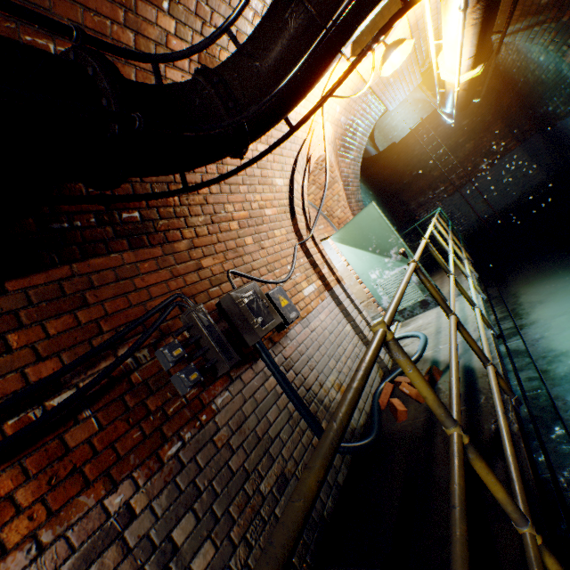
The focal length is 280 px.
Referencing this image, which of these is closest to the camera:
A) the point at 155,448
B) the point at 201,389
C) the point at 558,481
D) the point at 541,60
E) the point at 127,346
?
the point at 155,448

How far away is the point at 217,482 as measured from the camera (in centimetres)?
177

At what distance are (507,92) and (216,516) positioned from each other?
1203 centimetres

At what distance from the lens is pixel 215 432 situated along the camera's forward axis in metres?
1.92

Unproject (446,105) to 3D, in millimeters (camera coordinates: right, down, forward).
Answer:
(3011, -3343, 5309)

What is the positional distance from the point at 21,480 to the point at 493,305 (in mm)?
6914

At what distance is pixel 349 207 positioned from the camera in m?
6.40

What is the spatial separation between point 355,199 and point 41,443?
22.5ft

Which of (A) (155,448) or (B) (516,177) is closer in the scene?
(A) (155,448)

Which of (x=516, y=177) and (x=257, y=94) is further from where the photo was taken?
(x=516, y=177)

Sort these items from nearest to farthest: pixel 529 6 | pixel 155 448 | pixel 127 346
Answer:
pixel 155 448, pixel 127 346, pixel 529 6

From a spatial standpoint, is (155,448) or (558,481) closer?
(155,448)

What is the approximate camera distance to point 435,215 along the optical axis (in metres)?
6.05

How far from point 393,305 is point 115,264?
1.74 meters

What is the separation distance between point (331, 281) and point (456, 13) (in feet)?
9.45

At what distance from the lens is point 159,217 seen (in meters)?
2.22

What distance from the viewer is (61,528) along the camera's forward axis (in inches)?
48.9

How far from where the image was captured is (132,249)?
2.00 metres

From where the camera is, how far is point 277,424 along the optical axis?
2.30 m

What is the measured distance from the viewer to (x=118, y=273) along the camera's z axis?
6.19ft

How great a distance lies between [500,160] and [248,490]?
11645 millimetres

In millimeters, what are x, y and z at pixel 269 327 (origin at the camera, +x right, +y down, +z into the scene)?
(-134, 363, 2443)

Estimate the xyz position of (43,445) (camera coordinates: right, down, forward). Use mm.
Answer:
(-1120, 745, 1320)
